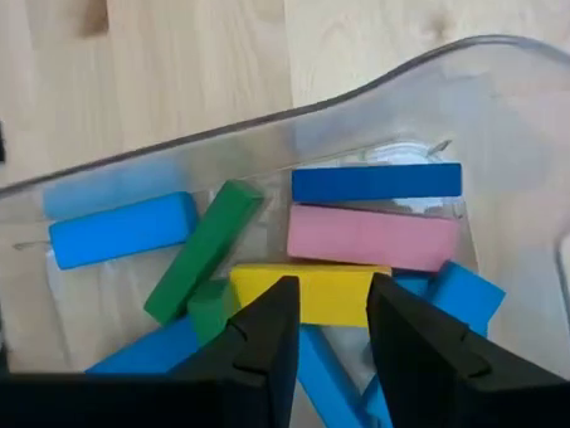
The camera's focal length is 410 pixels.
What's the straight distance from pixel (515,154) over to pixel (121,348)? [inches] 9.0 in
Report the depth value at pixel (121,348). [inches] 9.1 in
Say the depth of pixel (185,316). [inches] 8.0 in
